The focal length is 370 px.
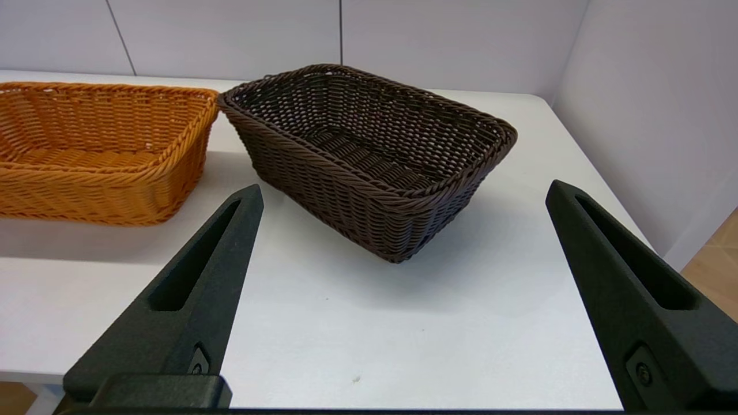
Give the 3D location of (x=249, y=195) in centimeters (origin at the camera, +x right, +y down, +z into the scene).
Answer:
(-3.6, -0.5, 11.3)

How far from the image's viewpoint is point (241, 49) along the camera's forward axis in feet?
2.345

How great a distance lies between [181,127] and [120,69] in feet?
1.397

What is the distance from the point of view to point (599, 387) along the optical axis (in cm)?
26.1

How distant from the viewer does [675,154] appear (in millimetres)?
416

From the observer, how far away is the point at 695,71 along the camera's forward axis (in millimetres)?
395

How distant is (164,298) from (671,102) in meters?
0.542

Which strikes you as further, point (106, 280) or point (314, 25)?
point (314, 25)

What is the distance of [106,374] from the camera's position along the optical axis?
0.203ft

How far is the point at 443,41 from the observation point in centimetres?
67.4

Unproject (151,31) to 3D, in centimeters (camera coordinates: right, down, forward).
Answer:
(-41.8, -34.1, 70.7)

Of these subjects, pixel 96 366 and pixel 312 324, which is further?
pixel 312 324

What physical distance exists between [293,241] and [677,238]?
1.353 feet

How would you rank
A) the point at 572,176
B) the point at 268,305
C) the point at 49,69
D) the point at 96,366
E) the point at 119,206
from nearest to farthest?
the point at 96,366 → the point at 268,305 → the point at 119,206 → the point at 572,176 → the point at 49,69

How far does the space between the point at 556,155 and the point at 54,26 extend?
93.2 centimetres

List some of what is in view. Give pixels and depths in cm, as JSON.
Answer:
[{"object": "orange-tan basket", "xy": [98, 152], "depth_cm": 51.1}, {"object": "dark basket", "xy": [369, 156], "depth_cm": 50.1}]

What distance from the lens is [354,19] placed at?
66.2cm

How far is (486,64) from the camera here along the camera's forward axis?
2.275ft
